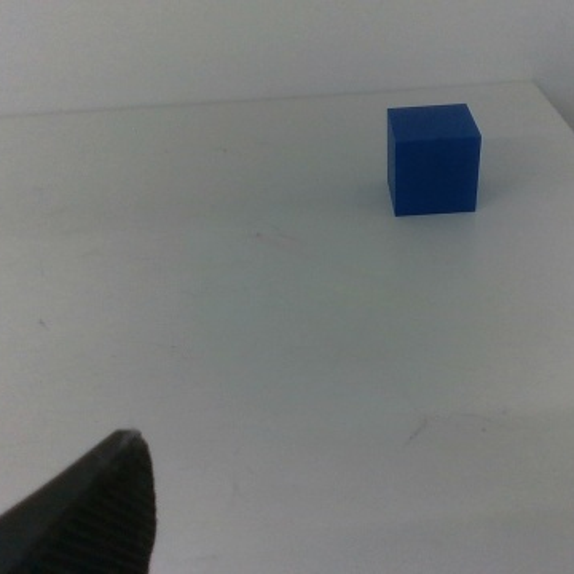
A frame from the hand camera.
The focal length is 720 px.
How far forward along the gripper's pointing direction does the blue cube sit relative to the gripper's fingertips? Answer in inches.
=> About 12.9 inches
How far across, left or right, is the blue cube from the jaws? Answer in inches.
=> Right 2.1 inches
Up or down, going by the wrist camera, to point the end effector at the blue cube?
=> Up
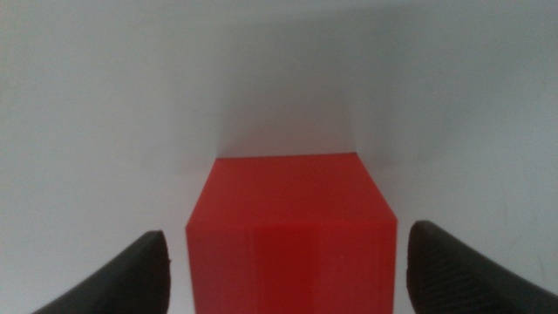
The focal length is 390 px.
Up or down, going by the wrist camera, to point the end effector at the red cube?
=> Up
